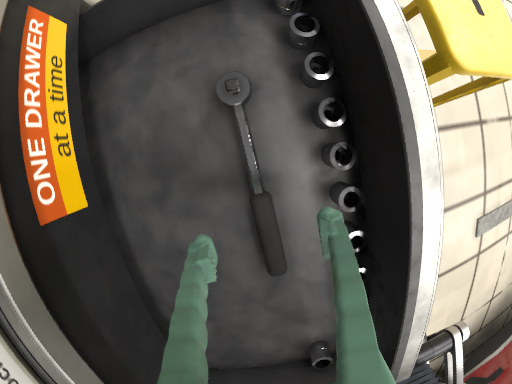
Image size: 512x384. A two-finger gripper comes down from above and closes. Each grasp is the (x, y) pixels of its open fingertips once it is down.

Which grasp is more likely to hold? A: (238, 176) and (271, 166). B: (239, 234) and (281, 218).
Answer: A

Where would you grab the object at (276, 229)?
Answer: [[240, 181], [271, 173]]

